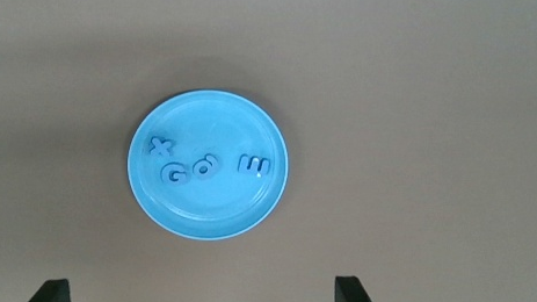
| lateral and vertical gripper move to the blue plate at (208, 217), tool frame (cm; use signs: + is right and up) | -1.7, -11.5 |
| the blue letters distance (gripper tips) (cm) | 40.9 |
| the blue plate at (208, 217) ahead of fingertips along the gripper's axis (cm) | 41.5 |
